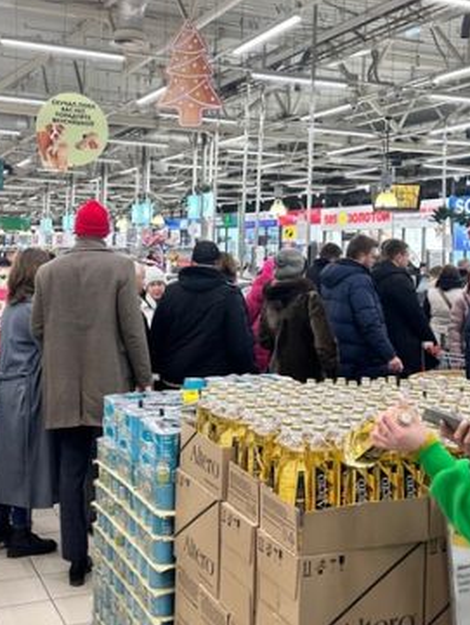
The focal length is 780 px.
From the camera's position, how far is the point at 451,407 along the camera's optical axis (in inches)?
93.9

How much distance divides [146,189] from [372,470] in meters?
17.8

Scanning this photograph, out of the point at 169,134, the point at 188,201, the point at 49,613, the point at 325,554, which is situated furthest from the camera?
the point at 169,134

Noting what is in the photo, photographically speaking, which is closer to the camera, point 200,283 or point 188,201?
point 200,283

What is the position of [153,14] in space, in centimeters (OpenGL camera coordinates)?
(-131, 481, -1221)

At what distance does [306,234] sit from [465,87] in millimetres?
5114

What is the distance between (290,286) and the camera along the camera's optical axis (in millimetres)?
4845

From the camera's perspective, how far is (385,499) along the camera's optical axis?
2.00m

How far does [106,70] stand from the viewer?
15340mm

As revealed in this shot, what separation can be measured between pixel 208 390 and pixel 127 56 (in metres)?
8.28

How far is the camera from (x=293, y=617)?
1892 millimetres

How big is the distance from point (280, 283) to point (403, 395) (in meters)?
2.35

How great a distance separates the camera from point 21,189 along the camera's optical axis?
1324 inches

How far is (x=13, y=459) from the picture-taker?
14.5 ft

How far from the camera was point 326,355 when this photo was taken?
15.1ft

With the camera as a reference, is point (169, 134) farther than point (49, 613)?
Yes

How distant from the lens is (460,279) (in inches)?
308

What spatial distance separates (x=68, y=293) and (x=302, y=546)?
234 cm

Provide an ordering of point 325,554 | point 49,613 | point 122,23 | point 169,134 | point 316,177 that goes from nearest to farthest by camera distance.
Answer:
point 325,554 < point 49,613 < point 122,23 < point 169,134 < point 316,177

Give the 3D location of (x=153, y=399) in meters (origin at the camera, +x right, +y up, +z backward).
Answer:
(-0.33, -0.35, -3.20)

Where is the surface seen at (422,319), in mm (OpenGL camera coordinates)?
(1384, -43, -5870)

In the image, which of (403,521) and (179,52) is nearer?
(403,521)

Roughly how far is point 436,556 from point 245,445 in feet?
1.85
